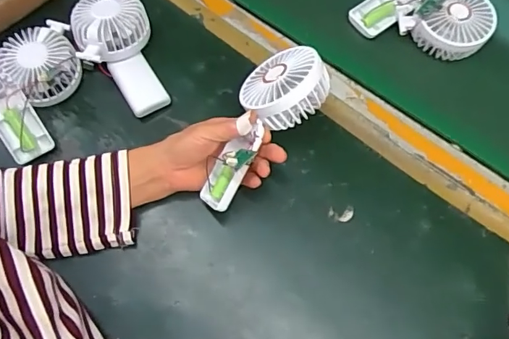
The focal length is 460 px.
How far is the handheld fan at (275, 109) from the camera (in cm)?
44.3
